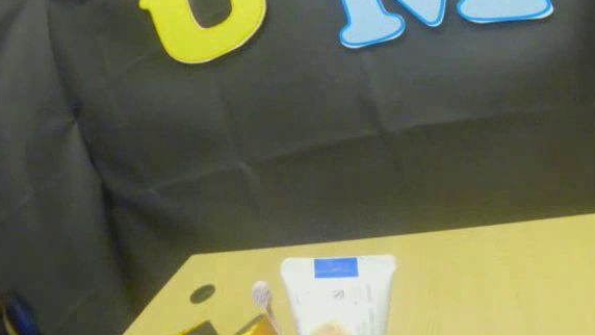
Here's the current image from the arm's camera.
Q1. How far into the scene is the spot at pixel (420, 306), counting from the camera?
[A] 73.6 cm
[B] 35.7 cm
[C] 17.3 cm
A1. B

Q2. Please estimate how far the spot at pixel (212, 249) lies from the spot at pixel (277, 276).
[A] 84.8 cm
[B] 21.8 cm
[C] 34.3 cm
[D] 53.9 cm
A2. C

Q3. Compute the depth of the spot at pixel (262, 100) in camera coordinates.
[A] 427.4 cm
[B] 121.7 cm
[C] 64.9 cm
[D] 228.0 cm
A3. C

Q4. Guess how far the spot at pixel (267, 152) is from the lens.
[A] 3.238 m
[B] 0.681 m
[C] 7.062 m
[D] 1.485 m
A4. B

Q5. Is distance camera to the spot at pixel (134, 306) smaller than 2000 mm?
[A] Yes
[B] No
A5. A

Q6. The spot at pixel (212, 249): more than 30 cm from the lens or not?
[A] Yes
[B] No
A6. A

